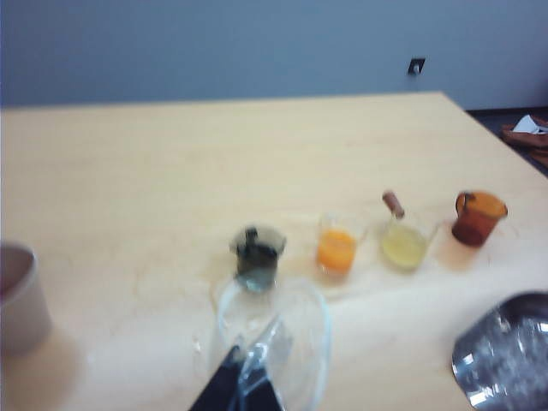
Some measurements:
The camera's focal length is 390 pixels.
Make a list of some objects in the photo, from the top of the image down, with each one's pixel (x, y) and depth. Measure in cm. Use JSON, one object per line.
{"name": "brown bag", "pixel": [516, 139], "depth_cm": 256.6}
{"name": "amber glass cup", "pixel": [478, 212], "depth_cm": 53.9}
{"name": "cup of orange liquid", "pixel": [339, 237], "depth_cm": 50.9}
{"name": "cup of yellow liquid", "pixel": [406, 239], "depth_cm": 51.9}
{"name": "dark glass cup", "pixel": [258, 250], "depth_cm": 46.3}
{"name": "white cup", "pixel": [26, 320], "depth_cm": 36.2}
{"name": "clear glass bowl", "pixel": [299, 383], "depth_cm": 39.5}

